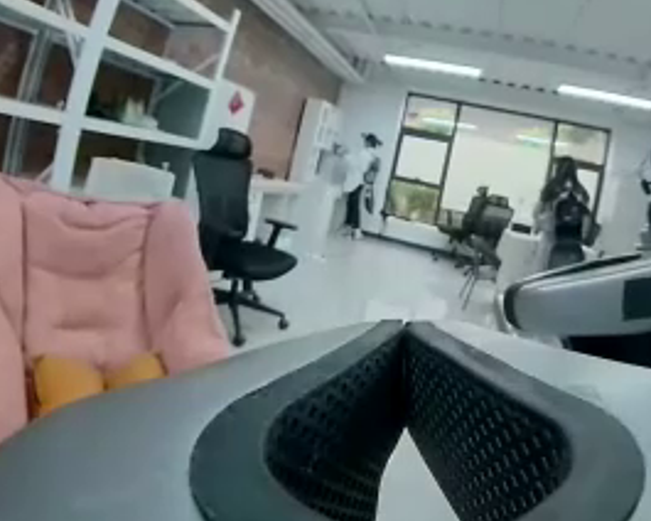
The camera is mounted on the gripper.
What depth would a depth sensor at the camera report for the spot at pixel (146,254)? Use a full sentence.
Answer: The estimated depth of the spot at pixel (146,254) from the camera is 1.14 m.
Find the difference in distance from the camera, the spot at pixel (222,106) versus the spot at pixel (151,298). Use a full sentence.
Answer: Subtracting the depth of the spot at pixel (151,298) from that of the spot at pixel (222,106) gives 1.44 m.
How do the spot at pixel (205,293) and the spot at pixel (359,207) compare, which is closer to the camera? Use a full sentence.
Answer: Measured from the camera, the closer of the spot at pixel (205,293) and the spot at pixel (359,207) is the spot at pixel (205,293).
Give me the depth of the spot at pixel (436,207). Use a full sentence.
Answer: The z-distance from the camera to the spot at pixel (436,207) is 5.23 m.
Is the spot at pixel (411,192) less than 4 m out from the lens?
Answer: No.
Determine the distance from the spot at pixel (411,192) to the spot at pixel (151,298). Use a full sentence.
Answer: Measured in 3D, the distance from the spot at pixel (411,192) to the spot at pixel (151,298) is 4.68 m.
